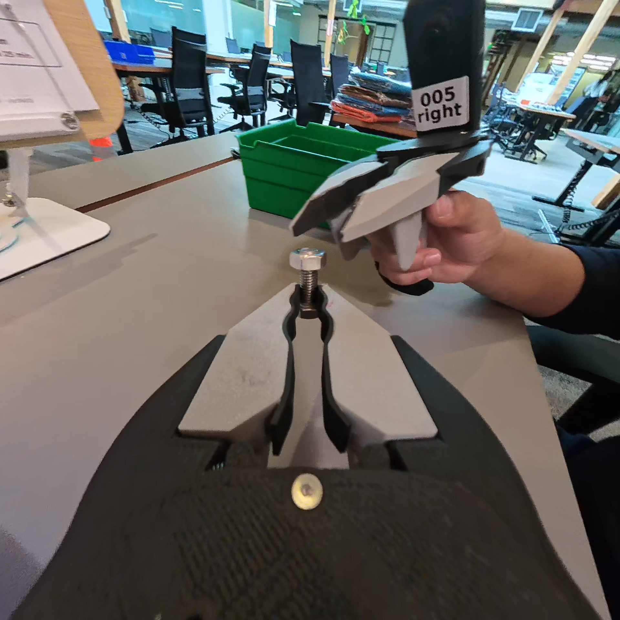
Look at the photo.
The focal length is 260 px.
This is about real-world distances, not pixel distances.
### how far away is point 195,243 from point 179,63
approx. 2911 millimetres

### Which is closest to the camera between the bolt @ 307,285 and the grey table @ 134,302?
the bolt

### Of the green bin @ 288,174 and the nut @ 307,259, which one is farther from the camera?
the green bin

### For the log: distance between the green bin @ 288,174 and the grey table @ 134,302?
approx. 259 millimetres

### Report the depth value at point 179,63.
approx. 2213 millimetres

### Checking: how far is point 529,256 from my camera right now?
approx. 258 millimetres

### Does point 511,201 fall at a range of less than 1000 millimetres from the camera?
nope

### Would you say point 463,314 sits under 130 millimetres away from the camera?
nope

